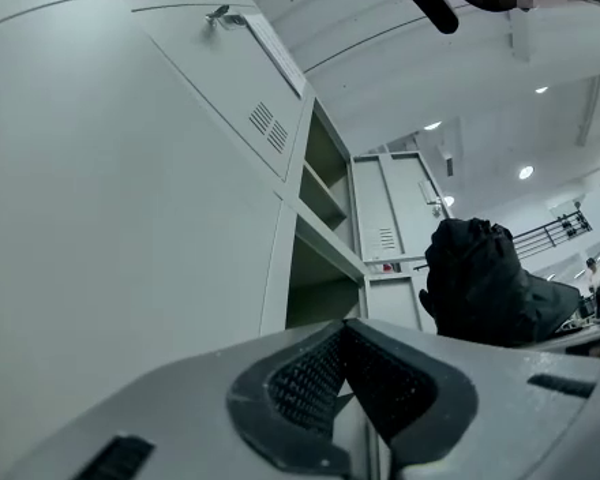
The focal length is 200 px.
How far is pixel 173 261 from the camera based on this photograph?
0.417ft

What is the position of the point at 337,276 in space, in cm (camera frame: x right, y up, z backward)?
(8.8, -8.7, -48.4)

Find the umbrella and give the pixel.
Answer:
[488, 282]

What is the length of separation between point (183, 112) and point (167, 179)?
0.070 meters

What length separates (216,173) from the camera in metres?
0.174

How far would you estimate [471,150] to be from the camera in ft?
10.920

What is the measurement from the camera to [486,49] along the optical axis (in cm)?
75.5

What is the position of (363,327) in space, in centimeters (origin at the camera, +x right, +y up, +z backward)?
(3.0, -4.5, -9.6)

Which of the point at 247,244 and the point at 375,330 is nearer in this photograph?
the point at 375,330

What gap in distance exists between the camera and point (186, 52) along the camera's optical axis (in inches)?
6.31

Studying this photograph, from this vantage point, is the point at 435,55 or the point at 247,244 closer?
the point at 247,244

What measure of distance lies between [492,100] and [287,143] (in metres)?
1.897

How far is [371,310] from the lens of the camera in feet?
1.305

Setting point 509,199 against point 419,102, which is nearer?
point 419,102

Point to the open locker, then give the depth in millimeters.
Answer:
(326, 242), 326 millimeters

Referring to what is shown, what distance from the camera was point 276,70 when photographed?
1.119 ft

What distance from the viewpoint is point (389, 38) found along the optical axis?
3.141 feet

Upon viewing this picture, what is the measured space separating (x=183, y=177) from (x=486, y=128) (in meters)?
5.196

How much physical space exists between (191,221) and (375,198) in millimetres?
527
